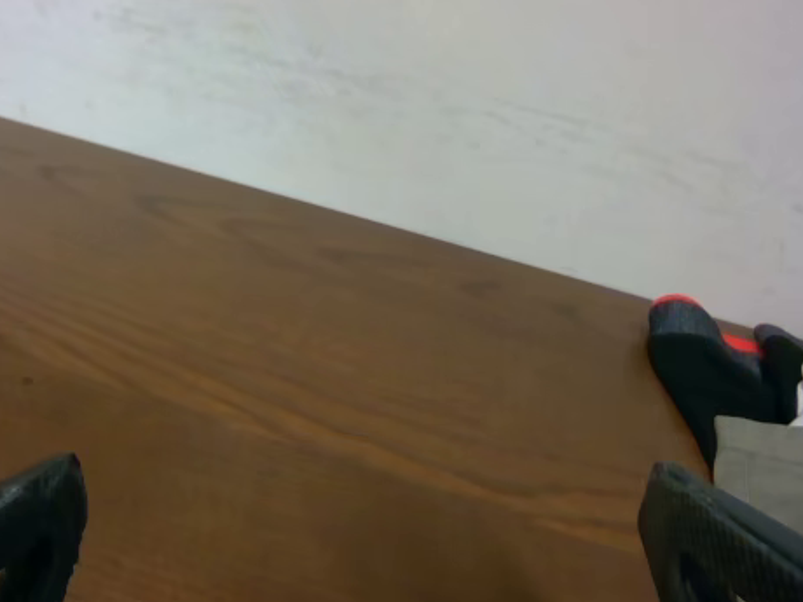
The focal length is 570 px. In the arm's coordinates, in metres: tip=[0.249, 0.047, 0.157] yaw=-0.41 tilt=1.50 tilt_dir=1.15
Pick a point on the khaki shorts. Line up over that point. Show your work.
Khaki shorts: at (774, 480)
Going straight down, the gripper lands: below the image
Offset right in the image ≈ 0.286 m
Offset up in the image ≈ 0.188 m
Image right, in the arm's axes = (cos(yaw), sin(yaw)) = (cos(-0.41), sin(-0.41)) = (0.917, -0.399)
Image up, in the arm's axes = (-sin(yaw), cos(yaw)) = (0.399, 0.917)
Move = offset right · image right + offset up · image up = 0.286 · (0.917, -0.399) + 0.188 · (0.399, 0.917) = (0.337, 0.058) m
Goal = tip + move = (0.249, 0.047) + (0.337, 0.058) = (0.586, 0.105) m
Distance to move = √(0.337² + 0.058²) = 0.342 m
Lined up already (within 0.02 m)? 0.342 ≥ 0.02, so no
